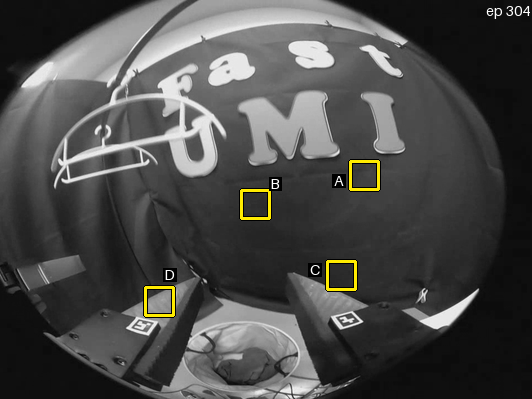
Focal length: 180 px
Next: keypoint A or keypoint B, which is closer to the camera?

The nearer one is keypoint A.

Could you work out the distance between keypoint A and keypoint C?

Estimated: 24.3 inches.

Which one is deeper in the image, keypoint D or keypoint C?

Keypoint C, it's more distant.

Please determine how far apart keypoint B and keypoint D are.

It's about 29.5 inches.

